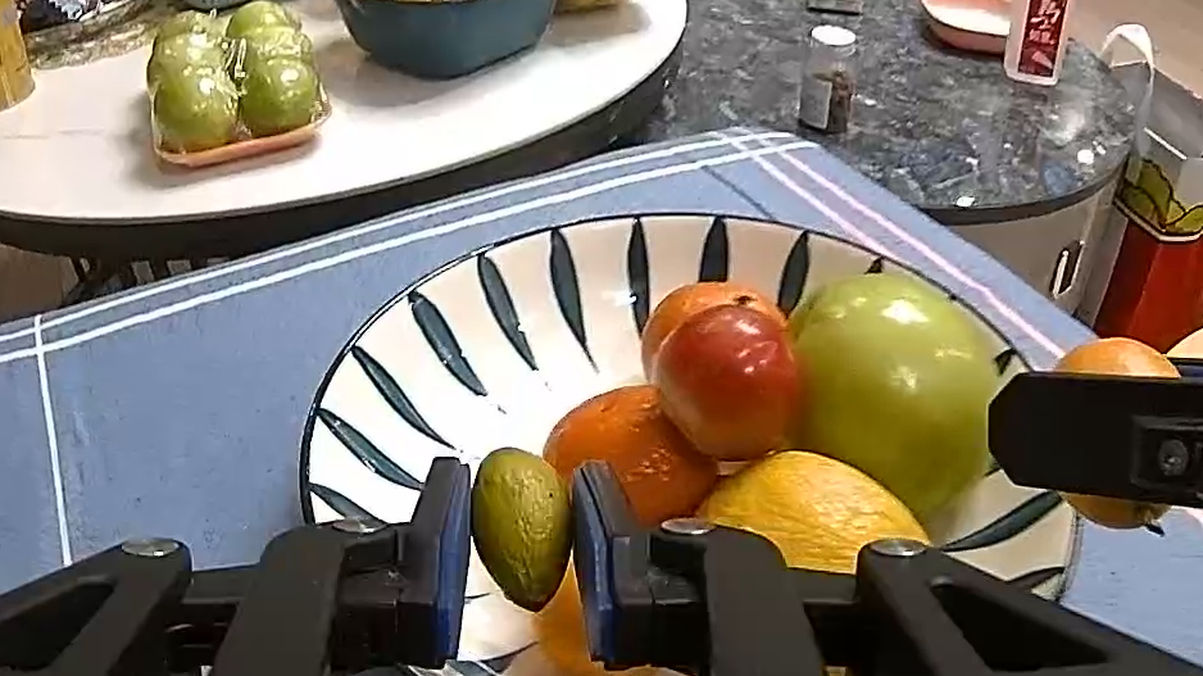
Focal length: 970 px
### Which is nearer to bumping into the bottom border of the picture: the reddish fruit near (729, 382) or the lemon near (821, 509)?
the lemon

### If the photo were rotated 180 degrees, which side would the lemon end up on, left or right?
left

